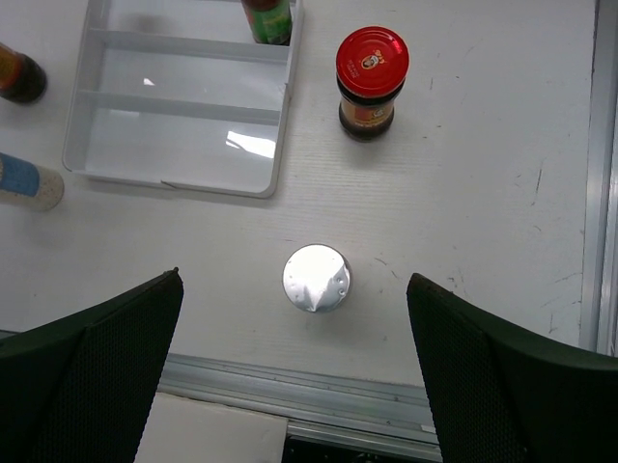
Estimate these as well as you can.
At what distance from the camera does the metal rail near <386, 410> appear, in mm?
The camera is 450 mm from the metal rail near <386, 410>.
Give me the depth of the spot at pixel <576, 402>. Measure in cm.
Approximately 5.5 cm.
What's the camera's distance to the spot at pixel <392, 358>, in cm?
That's 44.6 cm.
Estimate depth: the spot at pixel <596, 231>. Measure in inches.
Approximately 17.2 in.
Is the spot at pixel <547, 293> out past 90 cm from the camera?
No
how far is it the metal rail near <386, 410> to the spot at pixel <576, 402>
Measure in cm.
approx 43.9 cm
